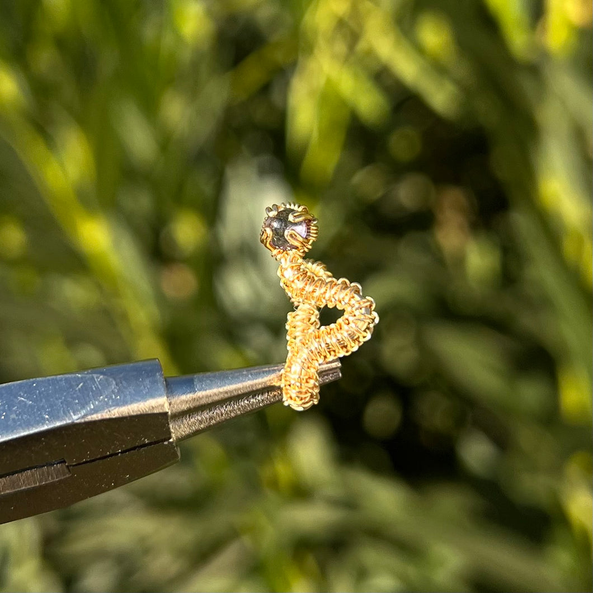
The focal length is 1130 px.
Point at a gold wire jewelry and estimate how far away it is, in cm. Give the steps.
Location: (307, 303)
Endpoints: (292, 203), (318, 399)
Apparent size = sqrt((318 - 292)**2 + (399 - 203)**2) = 198 px
Actual size ~ 2.1 cm
Depth = focal length * actual size / apparent size = 1130 * 2.1 / 198 = 12.0 cm
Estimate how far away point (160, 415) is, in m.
0.114
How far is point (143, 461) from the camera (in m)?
0.117
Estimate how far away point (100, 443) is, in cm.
11.5
